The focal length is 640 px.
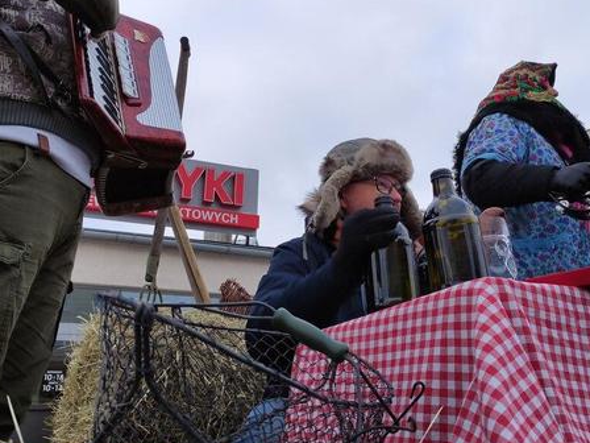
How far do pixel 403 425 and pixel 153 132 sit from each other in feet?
3.58

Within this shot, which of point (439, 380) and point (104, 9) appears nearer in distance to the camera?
point (439, 380)

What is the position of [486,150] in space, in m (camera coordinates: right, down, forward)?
(0.63, -0.23, 2.06)

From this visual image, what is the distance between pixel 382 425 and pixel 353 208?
1295mm

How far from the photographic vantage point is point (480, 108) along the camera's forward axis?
2304 millimetres

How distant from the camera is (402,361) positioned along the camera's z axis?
1236 millimetres

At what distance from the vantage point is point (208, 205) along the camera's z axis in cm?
1230

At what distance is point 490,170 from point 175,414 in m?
1.42

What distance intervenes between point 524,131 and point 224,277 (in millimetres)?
8784

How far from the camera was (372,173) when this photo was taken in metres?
2.36

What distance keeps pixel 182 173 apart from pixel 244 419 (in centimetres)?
1116

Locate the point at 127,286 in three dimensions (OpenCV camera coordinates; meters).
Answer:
(-2.54, 0.99, 9.98)

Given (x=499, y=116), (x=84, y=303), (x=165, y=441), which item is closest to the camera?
(x=165, y=441)

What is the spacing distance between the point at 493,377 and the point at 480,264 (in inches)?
20.2

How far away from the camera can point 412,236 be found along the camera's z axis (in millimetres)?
2566

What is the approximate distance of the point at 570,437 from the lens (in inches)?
38.9

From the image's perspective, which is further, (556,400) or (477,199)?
(477,199)

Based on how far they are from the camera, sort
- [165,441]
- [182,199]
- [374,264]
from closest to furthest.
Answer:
1. [165,441]
2. [374,264]
3. [182,199]

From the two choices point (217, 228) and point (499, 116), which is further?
point (217, 228)

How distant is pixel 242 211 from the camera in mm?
12380

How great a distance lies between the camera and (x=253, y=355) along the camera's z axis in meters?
1.63

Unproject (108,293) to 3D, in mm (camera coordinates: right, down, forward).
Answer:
(-301, 116, 1065)

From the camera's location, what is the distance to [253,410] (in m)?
1.32
